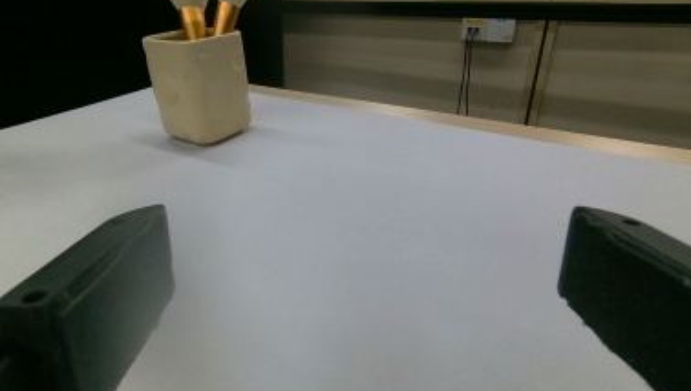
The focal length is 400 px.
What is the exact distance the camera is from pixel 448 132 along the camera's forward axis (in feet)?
1.442

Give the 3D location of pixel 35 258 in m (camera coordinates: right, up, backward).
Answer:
(-0.210, -0.043, -0.259)

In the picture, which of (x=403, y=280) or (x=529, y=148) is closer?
(x=403, y=280)

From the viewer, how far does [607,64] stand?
50.15 inches

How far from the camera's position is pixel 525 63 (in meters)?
1.366

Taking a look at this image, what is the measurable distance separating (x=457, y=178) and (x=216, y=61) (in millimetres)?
259

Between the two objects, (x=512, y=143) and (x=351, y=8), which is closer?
(x=512, y=143)

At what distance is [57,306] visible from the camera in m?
0.051

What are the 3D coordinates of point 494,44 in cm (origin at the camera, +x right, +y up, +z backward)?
(51.0, 51.9, -137.7)

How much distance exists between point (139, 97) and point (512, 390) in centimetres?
62.4

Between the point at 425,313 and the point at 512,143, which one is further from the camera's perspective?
the point at 512,143

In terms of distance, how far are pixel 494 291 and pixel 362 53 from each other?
1517 mm

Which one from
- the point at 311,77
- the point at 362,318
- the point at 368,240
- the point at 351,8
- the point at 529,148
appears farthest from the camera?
the point at 311,77

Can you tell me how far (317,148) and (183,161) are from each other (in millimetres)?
134

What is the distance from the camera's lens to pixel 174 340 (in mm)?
199

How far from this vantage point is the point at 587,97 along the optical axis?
1.343m

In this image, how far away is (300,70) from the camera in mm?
1771

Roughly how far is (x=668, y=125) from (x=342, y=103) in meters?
1.223

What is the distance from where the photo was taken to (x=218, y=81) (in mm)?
398

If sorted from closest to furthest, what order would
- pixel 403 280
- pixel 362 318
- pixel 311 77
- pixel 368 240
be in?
pixel 362 318
pixel 403 280
pixel 368 240
pixel 311 77

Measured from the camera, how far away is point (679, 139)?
1280mm

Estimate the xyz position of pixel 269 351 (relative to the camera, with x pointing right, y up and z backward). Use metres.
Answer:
(-0.037, -0.076, -0.193)

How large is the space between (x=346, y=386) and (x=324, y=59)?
165.9 centimetres
